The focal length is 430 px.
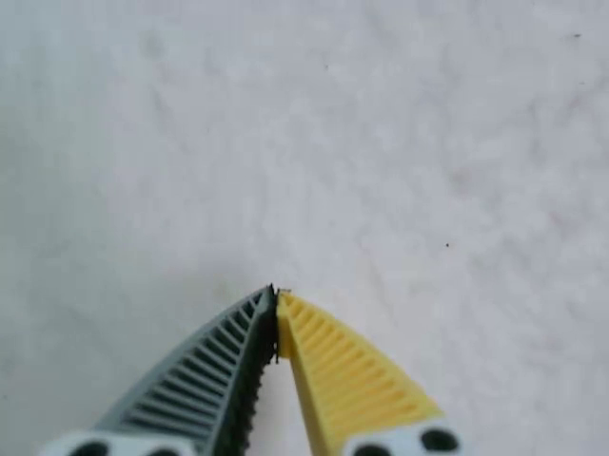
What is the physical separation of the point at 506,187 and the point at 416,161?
3.2 centimetres

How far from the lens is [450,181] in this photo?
0.15 meters

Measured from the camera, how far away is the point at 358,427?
0.276 ft

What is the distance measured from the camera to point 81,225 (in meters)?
0.16

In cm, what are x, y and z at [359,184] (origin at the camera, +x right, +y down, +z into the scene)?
(1.9, -1.6, 15.4)

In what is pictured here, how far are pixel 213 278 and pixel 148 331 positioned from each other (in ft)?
0.09

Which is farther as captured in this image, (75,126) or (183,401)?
(75,126)

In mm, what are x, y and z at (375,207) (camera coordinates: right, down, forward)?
(25, -8, 152)

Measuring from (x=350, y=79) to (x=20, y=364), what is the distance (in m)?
0.15

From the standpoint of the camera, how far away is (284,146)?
6.19 inches

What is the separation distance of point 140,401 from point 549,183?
14.4cm

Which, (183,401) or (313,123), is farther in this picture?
(313,123)

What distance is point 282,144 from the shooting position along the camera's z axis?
157mm

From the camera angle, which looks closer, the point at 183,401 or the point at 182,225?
the point at 183,401

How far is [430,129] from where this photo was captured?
0.16m

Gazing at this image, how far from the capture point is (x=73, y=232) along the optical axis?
15.5 cm

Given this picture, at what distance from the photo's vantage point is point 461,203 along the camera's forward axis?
0.15 m

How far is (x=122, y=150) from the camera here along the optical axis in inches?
6.30

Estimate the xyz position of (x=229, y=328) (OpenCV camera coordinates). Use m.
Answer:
(-0.020, 0.025, 0.111)

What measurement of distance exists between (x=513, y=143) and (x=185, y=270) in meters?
0.12

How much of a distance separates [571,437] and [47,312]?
179mm
